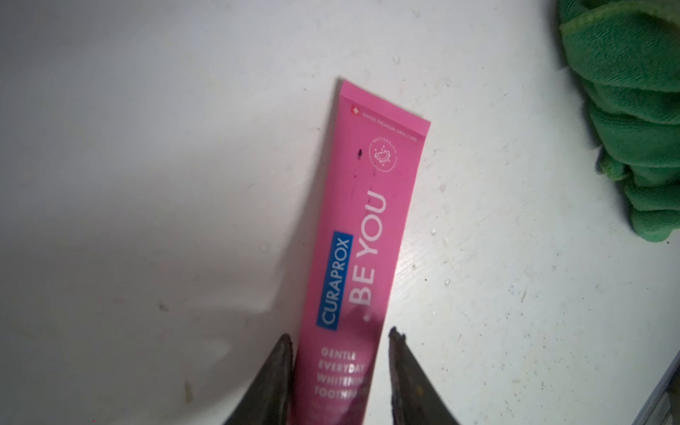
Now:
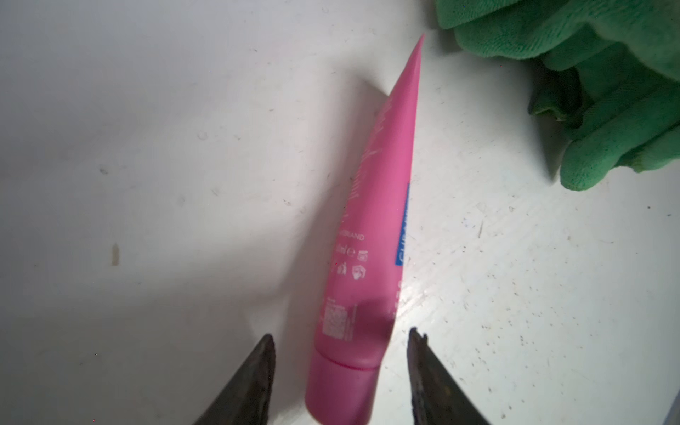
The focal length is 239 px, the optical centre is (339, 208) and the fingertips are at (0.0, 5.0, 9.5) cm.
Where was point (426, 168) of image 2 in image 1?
[483, 241]
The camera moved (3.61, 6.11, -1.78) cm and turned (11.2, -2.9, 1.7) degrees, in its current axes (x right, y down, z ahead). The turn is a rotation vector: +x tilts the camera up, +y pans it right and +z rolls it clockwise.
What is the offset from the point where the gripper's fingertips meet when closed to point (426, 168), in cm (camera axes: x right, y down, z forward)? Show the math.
Same point in image 1: (483, 241)
Lens distortion: small
Corrected for the turn = (483, 241) rotated by (-11.2, 2.9, -1.7) degrees = (509, 288)
Shift in y = 288 - 168 = 120 px
Pixels from centre = 288 - 208 = 80 px
Depth = (focal length * move down - pixels from centre * move ahead) / shift = (239 * 6.11 - 80 * (-1.78)) / 120 = (1460.29 - (-142.4)) / 120 = 1602.69 / 120 = 13.4 cm
Right of the camera = (x - centre x) * depth / focal length = (426 - 339) * 13.4 / 239 = 4.9 cm
Down from the camera = (y - centre y) * depth / focal length = (168 - 208) * 13.4 / 239 = -2.2 cm
From the fingertips = (right, down, depth) - fingertips = (4.9, -2.2, 13.4) - (0.0, 5.0, 9.5) = (4.9, -7.2, 3.9) cm
Would closing now pinch that exact spot? no
